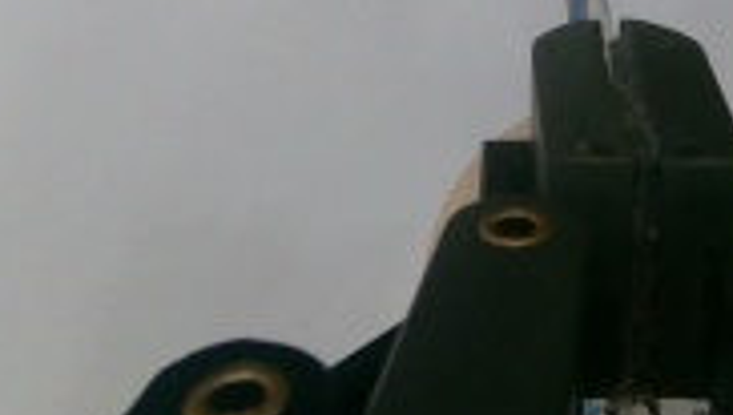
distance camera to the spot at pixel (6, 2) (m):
0.32
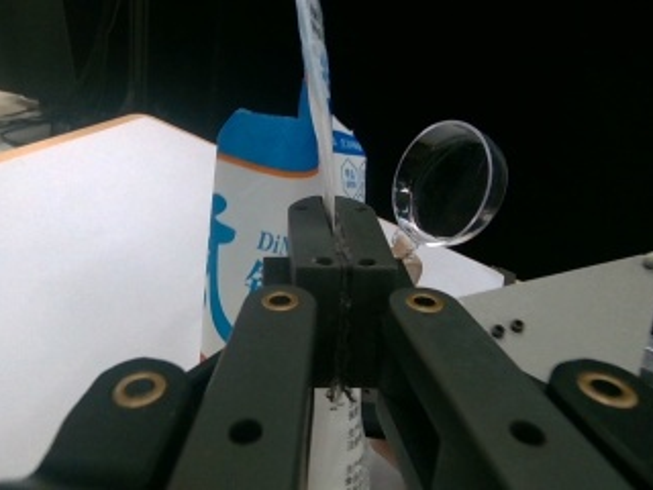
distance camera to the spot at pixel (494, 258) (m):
1.36
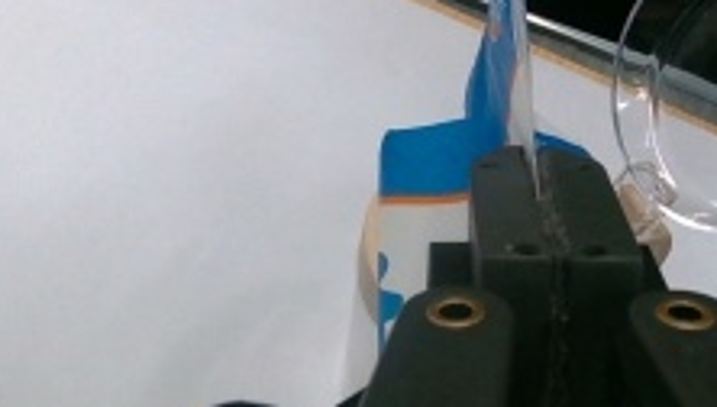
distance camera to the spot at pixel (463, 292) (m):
0.08
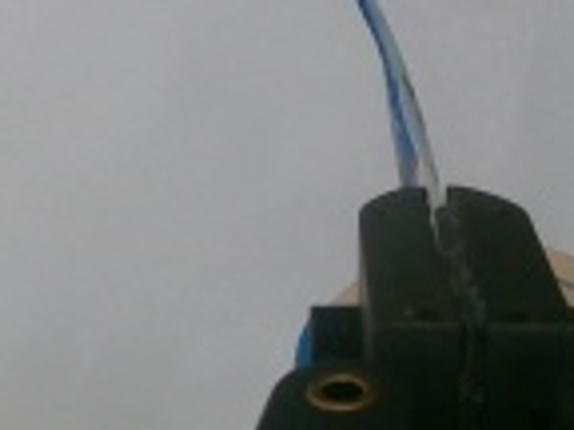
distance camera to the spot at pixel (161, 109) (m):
0.30
